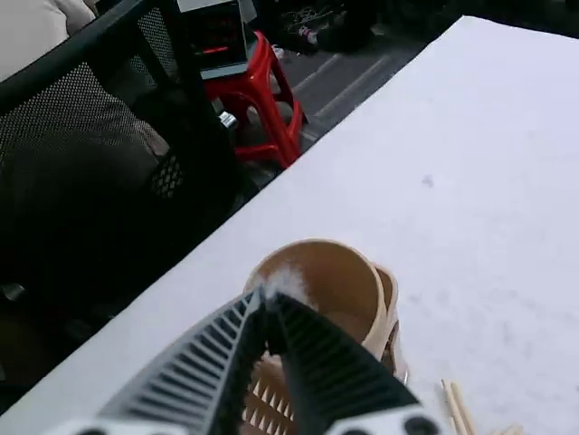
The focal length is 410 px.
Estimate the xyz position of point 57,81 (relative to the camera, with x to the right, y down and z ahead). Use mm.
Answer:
(-265, -156, 491)

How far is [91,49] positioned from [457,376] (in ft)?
1.700

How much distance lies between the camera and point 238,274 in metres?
0.400

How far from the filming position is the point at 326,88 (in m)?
1.522

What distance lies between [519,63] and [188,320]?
44.1 cm

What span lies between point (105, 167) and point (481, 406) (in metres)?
0.537

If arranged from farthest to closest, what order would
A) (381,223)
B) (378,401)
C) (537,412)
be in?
(381,223), (537,412), (378,401)

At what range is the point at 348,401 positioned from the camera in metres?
0.083

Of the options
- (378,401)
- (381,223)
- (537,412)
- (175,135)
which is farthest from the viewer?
(175,135)

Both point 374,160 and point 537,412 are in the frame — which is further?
point 374,160

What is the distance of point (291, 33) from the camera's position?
166.5 centimetres

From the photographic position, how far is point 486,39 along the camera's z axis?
0.481m

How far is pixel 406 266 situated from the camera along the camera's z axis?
0.364 metres

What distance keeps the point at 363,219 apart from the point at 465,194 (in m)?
0.097

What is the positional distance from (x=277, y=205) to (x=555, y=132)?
0.279m

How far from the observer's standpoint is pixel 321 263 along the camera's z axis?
236 millimetres

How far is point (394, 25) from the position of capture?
1.599 metres

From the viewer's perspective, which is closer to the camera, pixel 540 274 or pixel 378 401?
pixel 378 401

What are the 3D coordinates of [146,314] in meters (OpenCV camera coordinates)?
(-0.132, 0.100, 0.407)

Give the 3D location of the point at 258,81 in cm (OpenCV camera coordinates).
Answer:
(-5.6, -33.7, 105.9)

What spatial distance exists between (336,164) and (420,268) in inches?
5.59

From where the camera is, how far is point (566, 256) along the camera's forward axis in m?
0.337

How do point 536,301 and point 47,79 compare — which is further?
point 47,79
